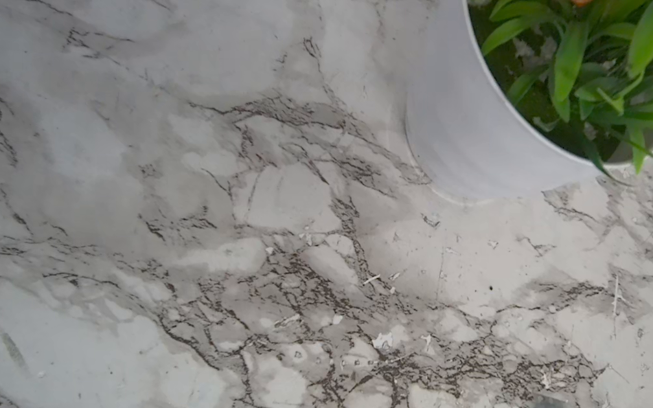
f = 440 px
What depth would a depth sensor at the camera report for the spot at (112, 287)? 23.7 cm
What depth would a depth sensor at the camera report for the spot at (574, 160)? 16.9 cm
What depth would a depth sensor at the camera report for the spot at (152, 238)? 24.6 cm
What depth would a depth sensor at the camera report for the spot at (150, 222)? 24.8 cm
